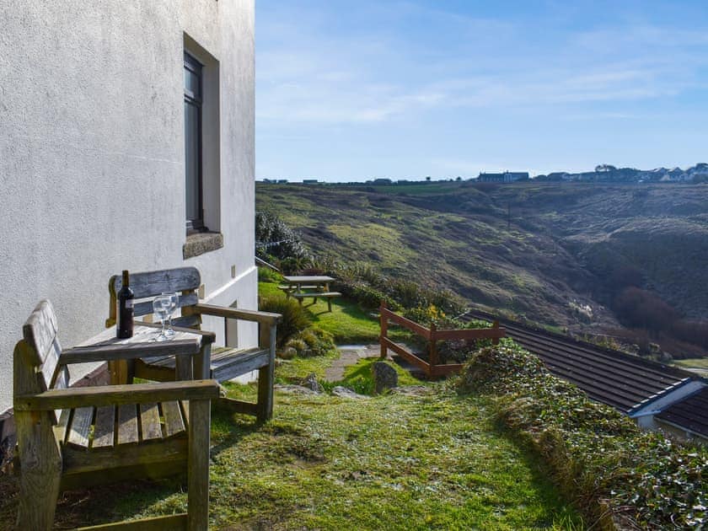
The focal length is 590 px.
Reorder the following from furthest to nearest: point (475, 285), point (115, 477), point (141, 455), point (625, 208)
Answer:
point (625, 208)
point (475, 285)
point (115, 477)
point (141, 455)

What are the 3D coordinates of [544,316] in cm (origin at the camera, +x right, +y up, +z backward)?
(1346, -361, -4144)

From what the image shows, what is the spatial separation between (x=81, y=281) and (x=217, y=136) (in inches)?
137

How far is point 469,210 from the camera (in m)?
79.4

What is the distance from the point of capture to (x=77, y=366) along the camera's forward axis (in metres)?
3.77

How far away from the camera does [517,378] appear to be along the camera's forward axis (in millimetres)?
5703

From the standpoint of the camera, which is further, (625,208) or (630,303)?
(625,208)

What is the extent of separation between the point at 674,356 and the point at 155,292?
39.0m

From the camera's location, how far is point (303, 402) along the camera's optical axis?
5.72 meters

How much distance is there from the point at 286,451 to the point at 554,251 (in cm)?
6186

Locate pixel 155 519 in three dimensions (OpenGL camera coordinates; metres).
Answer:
(-0.87, -1.11, -2.55)

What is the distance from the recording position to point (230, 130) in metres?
7.30

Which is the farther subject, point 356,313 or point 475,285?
point 475,285

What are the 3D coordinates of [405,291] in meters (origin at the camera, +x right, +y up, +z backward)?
(1.61, -0.80, -18.23)

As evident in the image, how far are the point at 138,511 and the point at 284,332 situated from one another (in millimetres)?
8877

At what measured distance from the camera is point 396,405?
18.6ft

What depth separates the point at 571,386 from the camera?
537 cm

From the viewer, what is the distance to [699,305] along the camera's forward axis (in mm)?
51438

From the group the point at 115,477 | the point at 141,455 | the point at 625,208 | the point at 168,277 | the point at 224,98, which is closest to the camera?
the point at 141,455

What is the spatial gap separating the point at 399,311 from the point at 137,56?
12891 mm

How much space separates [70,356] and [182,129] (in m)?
3.23

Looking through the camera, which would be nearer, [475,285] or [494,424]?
[494,424]

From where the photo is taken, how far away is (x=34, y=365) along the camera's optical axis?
221 centimetres
